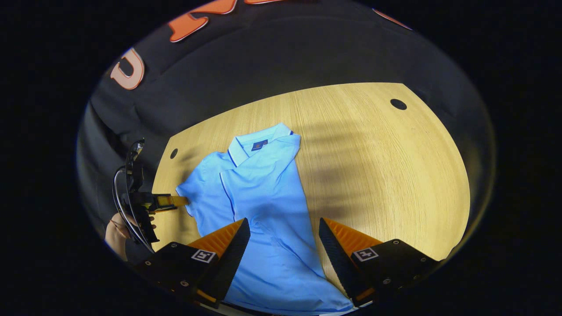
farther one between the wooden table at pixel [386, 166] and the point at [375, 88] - The point at [375, 88]
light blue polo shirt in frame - Yes
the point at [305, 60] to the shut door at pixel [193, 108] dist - Shut door not found
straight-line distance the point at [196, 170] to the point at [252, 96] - 34 centimeters
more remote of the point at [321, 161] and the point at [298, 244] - The point at [321, 161]
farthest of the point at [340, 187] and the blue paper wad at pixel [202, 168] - No blue paper wad visible
